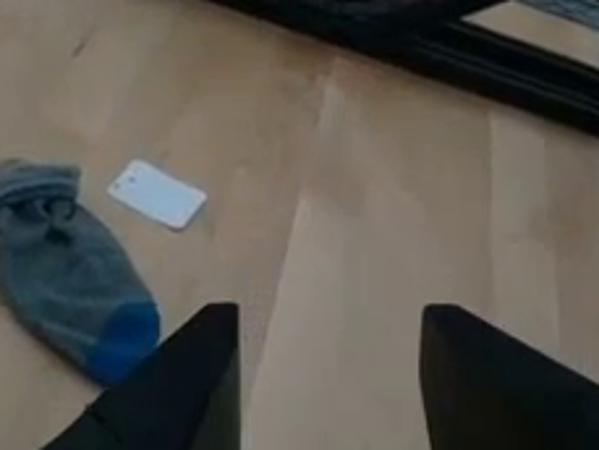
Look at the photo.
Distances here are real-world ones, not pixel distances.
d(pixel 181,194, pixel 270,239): 59 mm
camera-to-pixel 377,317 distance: 478 mm
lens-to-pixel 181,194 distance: 499 mm
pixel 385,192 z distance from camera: 558 mm
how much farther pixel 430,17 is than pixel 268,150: 109 mm
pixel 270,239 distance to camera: 496 mm
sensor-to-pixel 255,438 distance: 403 mm
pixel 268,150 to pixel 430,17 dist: 199 mm
